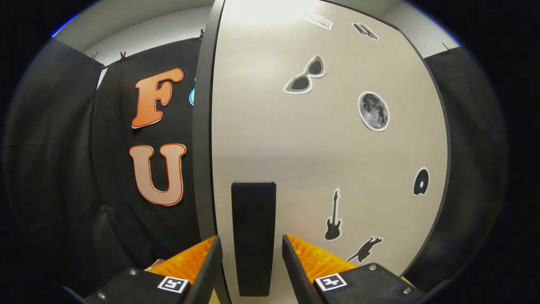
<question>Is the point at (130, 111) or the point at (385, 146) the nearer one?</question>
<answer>The point at (385, 146)</answer>
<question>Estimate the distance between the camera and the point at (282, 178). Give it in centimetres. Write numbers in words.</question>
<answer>Fifteen centimetres</answer>
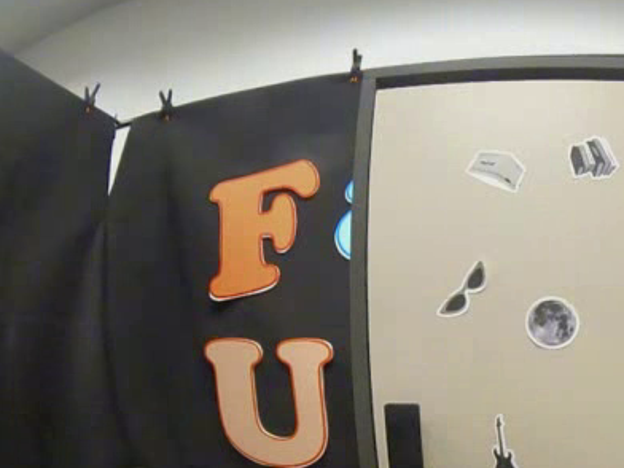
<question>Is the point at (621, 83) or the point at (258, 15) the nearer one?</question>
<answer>The point at (621, 83)</answer>
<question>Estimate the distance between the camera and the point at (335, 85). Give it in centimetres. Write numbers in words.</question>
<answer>One hundred twenty centimetres</answer>
